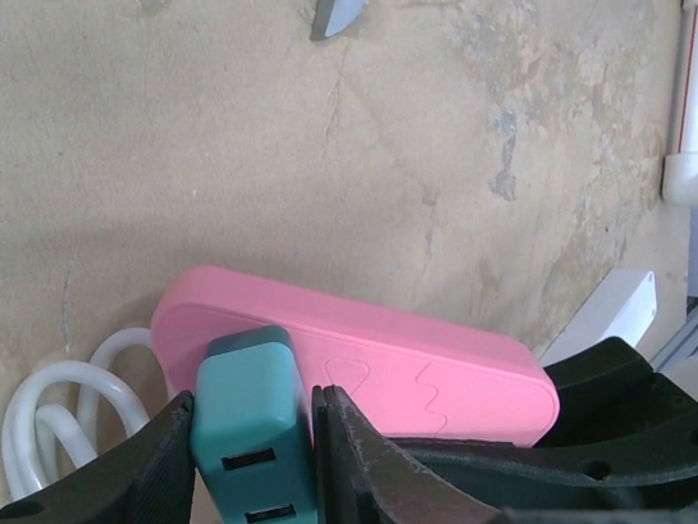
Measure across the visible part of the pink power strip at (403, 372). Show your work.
Physical size ≈ 13.1 cm
Edges: (152, 318), (558, 406)
Size in the image = √((558 - 152)² + (406 - 318)²) = 415 px
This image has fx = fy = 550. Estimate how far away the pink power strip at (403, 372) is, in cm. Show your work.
Depth = focal length · physical size / size in the image = 550 · 13.1 / 415 = 17.4 cm
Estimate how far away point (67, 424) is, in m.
0.195
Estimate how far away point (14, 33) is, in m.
0.173
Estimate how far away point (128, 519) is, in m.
0.077
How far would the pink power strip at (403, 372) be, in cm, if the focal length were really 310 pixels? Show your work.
Depth = focal length · physical size / size in the image = 310 · 13.1 / 415 = 9.8 cm
